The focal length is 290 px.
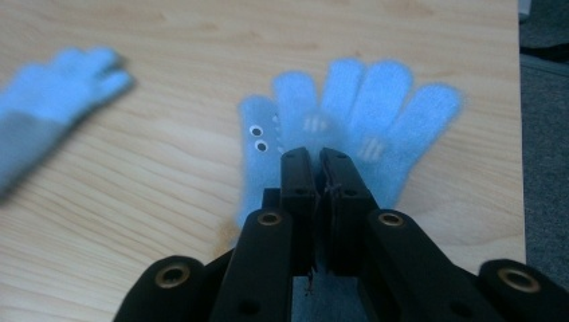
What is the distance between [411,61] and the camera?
20.7 cm

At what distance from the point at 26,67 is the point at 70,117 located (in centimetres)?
8.2

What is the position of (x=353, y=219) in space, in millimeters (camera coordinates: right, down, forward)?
(18, 15, 76)

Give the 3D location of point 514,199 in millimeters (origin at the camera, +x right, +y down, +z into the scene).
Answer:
(124, 21, 156)

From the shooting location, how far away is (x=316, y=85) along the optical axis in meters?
0.200

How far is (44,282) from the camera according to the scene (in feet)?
0.491

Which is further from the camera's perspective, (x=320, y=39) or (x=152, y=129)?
(x=320, y=39)

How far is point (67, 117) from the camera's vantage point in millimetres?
187

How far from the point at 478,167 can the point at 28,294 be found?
9.85 inches

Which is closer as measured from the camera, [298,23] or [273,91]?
[273,91]

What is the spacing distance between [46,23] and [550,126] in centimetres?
116.0

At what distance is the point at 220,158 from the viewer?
178 mm

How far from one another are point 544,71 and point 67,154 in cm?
127.1

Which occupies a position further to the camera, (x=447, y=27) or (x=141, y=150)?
(x=447, y=27)

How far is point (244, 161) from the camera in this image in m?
0.176

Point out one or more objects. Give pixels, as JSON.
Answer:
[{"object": "blue glove", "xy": [375, 101]}]

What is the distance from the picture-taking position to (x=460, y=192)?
160mm

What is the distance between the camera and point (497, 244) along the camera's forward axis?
146mm
